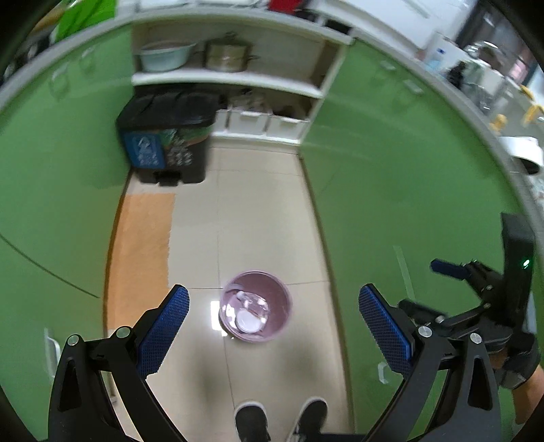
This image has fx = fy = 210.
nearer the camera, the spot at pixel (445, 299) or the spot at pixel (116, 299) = The spot at pixel (445, 299)
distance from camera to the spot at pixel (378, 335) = 8.4 cm
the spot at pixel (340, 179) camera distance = 80.2 cm
